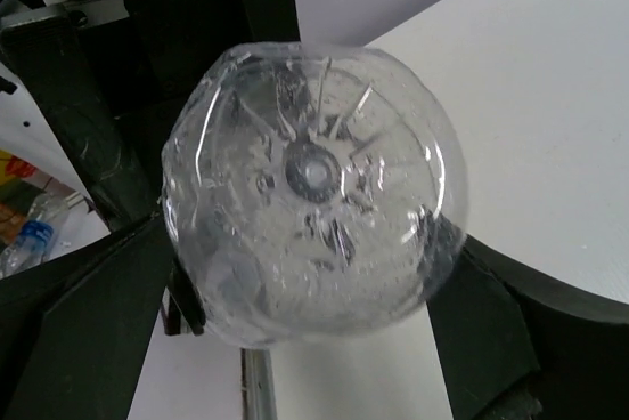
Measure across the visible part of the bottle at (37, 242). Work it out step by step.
Real size ≈ 6.7 cm
Endpoints: (20, 231), (50, 250)
Size in the image = sqrt((50 - 20)^2 + (250 - 231)^2) = 36 px
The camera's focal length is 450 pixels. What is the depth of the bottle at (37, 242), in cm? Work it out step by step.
Distance = focal length * real size / size in the image = 450 * 6.7 / 36 = 83.8 cm
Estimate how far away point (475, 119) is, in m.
0.57
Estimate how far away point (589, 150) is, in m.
0.47
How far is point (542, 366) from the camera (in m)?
0.07
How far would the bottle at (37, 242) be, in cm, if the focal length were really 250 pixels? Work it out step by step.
Distance = focal length * real size / size in the image = 250 * 6.7 / 36 = 46.5 cm
